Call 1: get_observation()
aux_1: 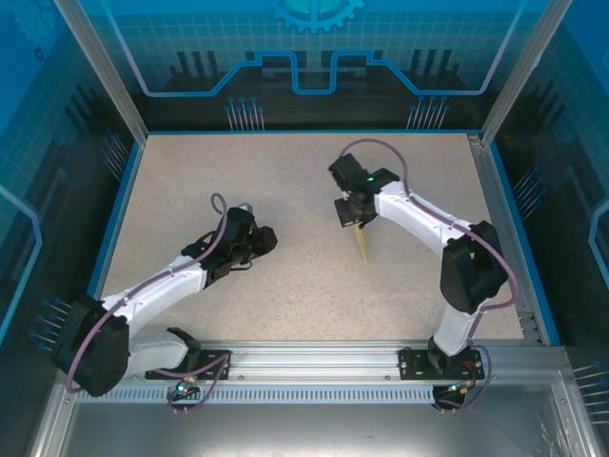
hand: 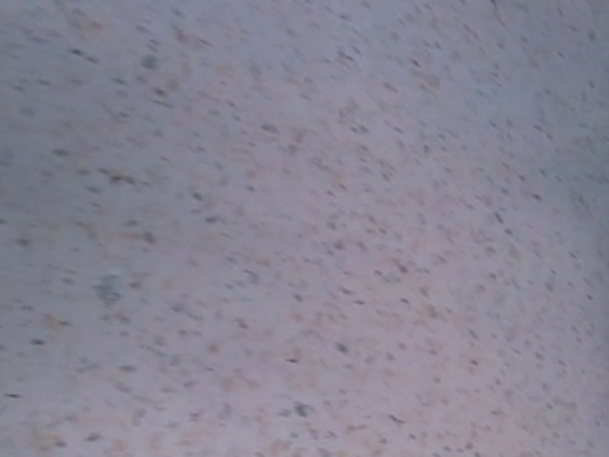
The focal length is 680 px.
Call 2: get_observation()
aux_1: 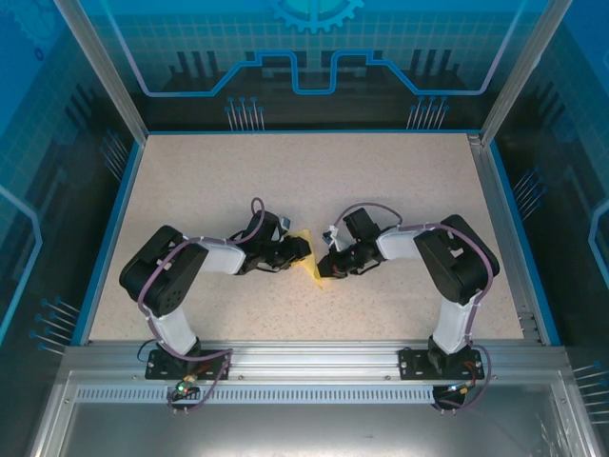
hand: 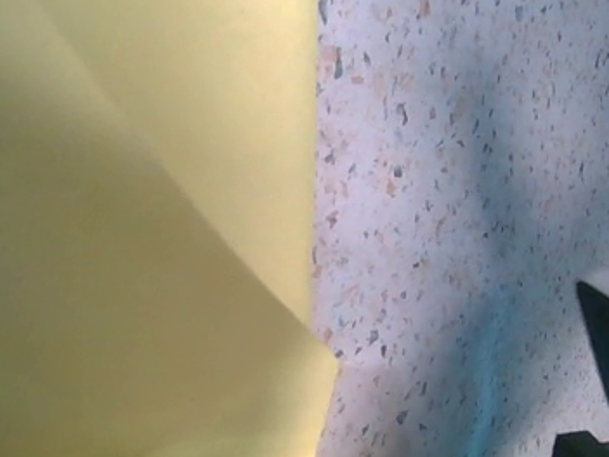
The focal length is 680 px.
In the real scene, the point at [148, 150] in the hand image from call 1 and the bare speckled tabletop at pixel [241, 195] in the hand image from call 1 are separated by 3.3 centimeters, point to point.
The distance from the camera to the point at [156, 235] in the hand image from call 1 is 20.0 centimeters.
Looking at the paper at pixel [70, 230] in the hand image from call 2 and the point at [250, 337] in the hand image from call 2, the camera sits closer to the paper at pixel [70, 230] in the hand image from call 2.
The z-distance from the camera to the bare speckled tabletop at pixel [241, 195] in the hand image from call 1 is 21.9 centimeters.
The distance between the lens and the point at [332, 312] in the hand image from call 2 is 12.0 centimeters.
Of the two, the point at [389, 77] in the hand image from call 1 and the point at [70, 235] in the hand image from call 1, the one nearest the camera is the point at [70, 235] in the hand image from call 1.
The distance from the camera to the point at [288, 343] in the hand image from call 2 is 10.3 centimeters.
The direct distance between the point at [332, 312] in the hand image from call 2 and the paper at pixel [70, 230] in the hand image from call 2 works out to 5.9 centimeters.
